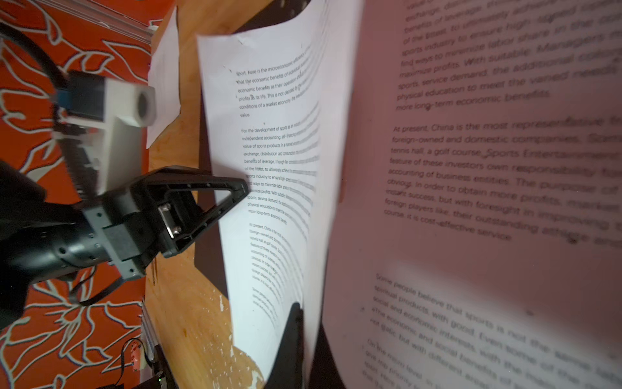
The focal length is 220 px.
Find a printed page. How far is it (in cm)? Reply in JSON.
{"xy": [277, 73], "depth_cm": 19.4}
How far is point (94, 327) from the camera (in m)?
0.617
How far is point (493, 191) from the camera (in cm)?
9.5
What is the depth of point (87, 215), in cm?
15.5
